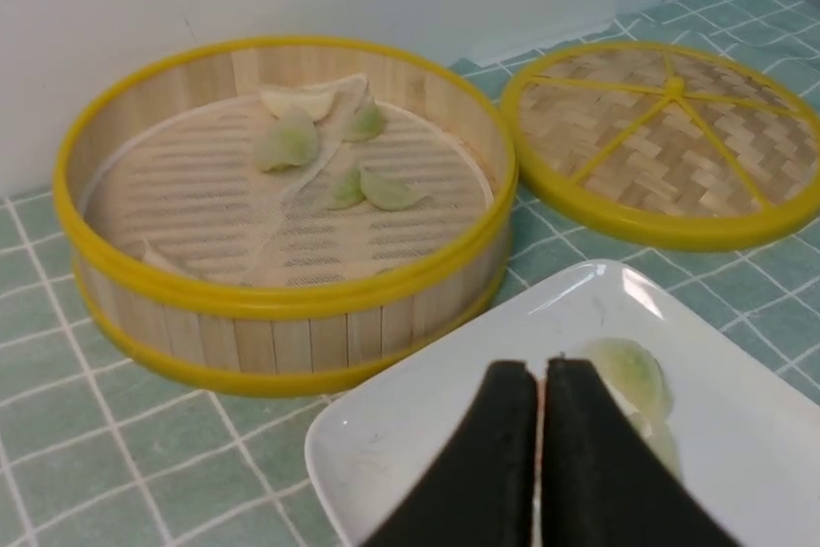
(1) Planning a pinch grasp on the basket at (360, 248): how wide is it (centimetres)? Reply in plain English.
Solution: Around 23.5 centimeters, I'd say.
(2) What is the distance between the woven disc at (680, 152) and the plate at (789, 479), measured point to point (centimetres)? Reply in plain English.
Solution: Best guess: 25.7 centimeters.
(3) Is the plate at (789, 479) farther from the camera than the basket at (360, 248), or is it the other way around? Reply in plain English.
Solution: The basket lies farther out.
